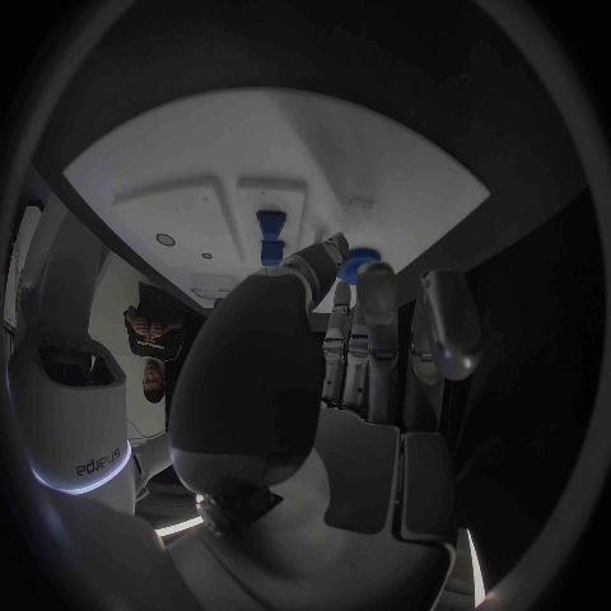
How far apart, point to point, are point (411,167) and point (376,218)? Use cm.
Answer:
5.4cm
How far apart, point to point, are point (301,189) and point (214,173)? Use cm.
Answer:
6.5cm
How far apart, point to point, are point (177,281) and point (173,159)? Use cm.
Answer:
23.1cm
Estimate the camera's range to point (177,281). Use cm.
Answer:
25.7cm
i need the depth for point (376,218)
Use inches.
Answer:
5.7in
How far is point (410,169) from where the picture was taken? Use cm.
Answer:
9.6cm
